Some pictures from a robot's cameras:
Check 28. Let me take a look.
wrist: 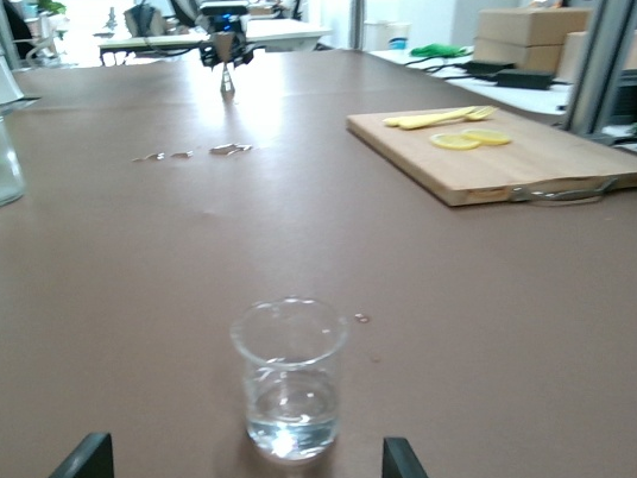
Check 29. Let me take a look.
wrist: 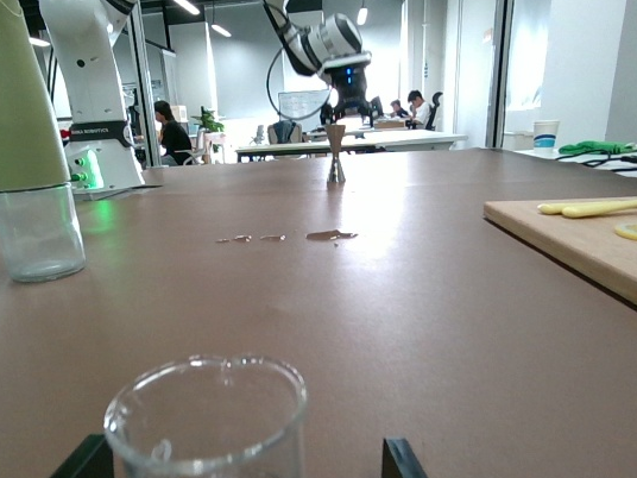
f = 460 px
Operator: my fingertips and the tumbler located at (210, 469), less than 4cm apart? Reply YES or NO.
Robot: YES.
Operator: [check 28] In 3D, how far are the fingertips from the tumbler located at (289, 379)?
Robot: 4.4cm.
